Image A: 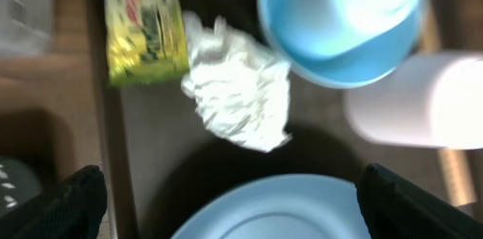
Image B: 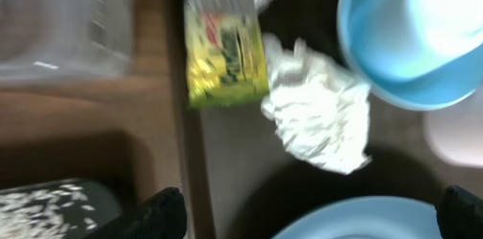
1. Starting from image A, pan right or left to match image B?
left
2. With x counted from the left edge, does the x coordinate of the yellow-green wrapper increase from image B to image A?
no
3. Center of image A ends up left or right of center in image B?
right
